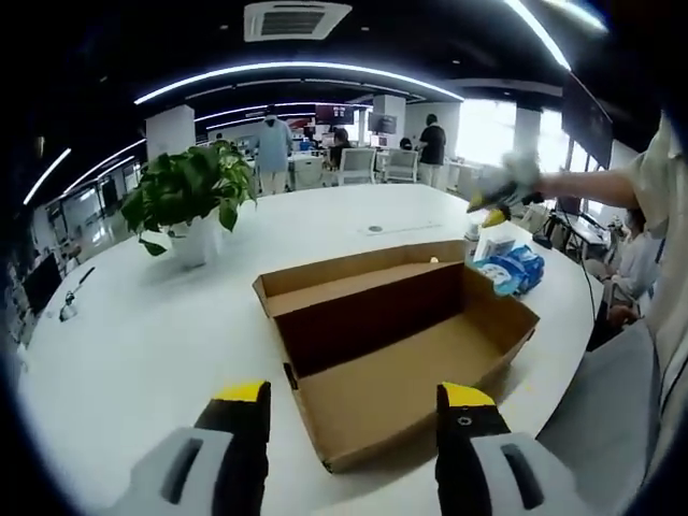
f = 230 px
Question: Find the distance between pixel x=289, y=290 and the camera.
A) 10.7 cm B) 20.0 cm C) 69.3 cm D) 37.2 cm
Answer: D

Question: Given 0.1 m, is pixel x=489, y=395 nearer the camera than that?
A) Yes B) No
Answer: B

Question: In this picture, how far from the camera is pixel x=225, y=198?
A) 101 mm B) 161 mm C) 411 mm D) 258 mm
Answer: C

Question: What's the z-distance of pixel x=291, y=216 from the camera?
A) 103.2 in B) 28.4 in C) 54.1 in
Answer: B

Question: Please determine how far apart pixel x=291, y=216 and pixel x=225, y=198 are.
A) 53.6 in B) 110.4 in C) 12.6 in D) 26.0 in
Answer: C

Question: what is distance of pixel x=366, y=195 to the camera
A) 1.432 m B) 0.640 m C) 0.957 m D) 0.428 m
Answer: C

